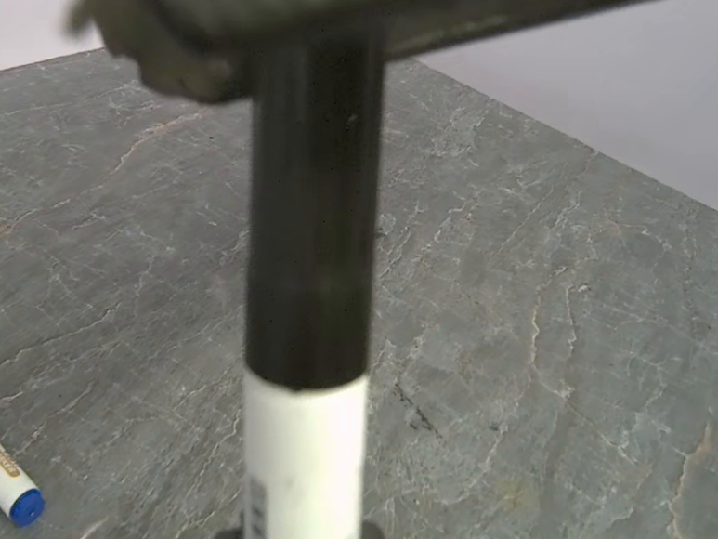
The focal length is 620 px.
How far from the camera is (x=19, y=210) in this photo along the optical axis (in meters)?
0.388

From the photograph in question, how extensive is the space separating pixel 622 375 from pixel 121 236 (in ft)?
1.017

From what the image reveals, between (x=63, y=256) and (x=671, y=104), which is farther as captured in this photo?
(x=671, y=104)

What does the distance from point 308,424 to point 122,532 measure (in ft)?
0.770

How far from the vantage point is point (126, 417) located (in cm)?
29.8

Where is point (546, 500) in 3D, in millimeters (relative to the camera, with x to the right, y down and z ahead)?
(85, 99, 315)

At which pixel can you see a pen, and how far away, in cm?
[300, 466], 6.6 cm

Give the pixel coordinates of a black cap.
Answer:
[312, 223]

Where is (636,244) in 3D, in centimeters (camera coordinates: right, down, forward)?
(19.9, -1.9, 48.7)

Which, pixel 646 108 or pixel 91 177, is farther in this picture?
pixel 646 108

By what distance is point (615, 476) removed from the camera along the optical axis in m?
0.334

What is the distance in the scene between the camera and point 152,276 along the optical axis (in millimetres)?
369

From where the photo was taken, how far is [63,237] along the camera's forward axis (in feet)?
1.235

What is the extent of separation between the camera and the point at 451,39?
74 mm

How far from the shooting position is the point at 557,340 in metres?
0.396

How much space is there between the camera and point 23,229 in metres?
0.375

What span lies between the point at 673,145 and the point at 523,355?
12.36 inches

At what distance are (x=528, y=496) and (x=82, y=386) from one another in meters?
0.220

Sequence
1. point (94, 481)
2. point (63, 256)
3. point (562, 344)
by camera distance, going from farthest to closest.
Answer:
point (562, 344) → point (63, 256) → point (94, 481)
